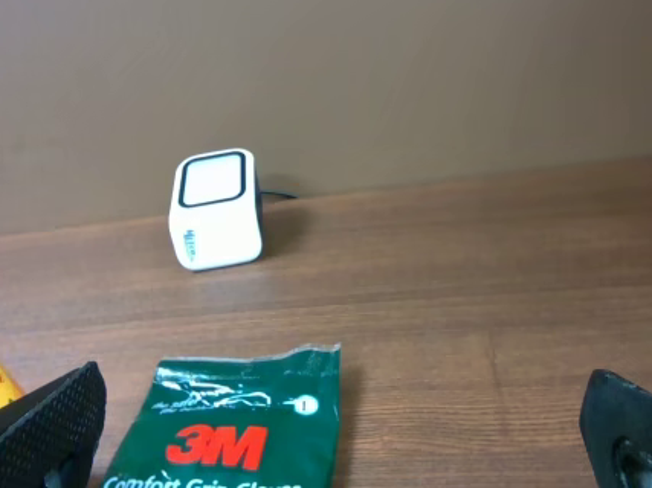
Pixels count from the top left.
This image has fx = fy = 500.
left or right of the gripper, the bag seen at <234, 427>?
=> left
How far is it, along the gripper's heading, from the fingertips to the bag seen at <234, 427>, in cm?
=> 15 cm
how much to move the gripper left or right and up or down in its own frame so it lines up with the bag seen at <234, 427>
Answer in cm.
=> left by 7 cm; down by 18 cm
